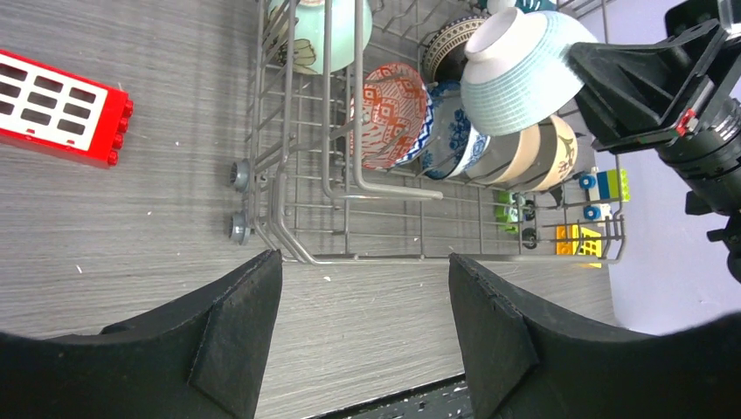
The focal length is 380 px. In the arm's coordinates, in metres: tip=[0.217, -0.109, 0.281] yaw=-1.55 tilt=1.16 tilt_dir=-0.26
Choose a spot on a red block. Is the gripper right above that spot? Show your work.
Red block: at (65, 113)
Where the gripper would land: (217, 276)
Error right in the image ~ -0.131 m
Error up in the image ~ 0.123 m
Image right, in the arm's axes = (cos(yaw), sin(yaw)) = (cos(-1.55), sin(-1.55)) = (0.021, -1.000)
Image up, in the arm's axes = (-sin(yaw), cos(yaw)) = (1.000, 0.021)
Move = error right * image right + error up * image up = -0.131 * (0.021, -1.000) + 0.123 * (1.000, 0.021) = (0.120, 0.134) m
Goal = tip + move = (0.217, -0.109) + (0.120, 0.134) = (0.337, 0.025) m
Length of the move = sqrt(0.120**2 + 0.134**2) = 0.180 m
Lined up (within 0.02 m)? 0.180 >= 0.02, so no
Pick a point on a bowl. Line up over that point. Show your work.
Bowl: at (521, 83)
Where the gripper would land: (217, 276)
Error right in the image ~ 0.146 m
Error up in the image ~ 0.133 m
Image right, in the arm's axes = (cos(yaw), sin(yaw)) = (cos(-1.55), sin(-1.55)) = (0.021, -1.000)
Image up, in the arm's axes = (-sin(yaw), cos(yaw)) = (1.000, 0.021)
Move = error right * image right + error up * image up = 0.146 * (0.021, -1.000) + 0.133 * (1.000, 0.021) = (0.136, -0.143) m
Goal = tip + move = (0.217, -0.109) + (0.136, -0.143) = (0.353, -0.252) m
Length of the move = sqrt(0.136**2 + (-0.143)**2) = 0.197 m
Lined up to begin with (within 0.02 m)? 0.197 >= 0.02, so no
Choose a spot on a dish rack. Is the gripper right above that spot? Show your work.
Dish rack: at (341, 213)
Where the gripper would land: (217, 276)
Error right in the image ~ 0.136 m
Error up in the image ~ 0.078 m
Image right, in the arm's axes = (cos(yaw), sin(yaw)) = (cos(-1.55), sin(-1.55)) = (0.021, -1.000)
Image up, in the arm's axes = (-sin(yaw), cos(yaw)) = (1.000, 0.021)
Move = error right * image right + error up * image up = 0.136 * (0.021, -1.000) + 0.078 * (1.000, 0.021) = (0.081, -0.134) m
Goal = tip + move = (0.217, -0.109) + (0.081, -0.134) = (0.298, -0.243) m
Length of the move = sqrt(0.081**2 + (-0.134)**2) = 0.157 m
Lined up (within 0.02 m)? 0.157 >= 0.02, so no
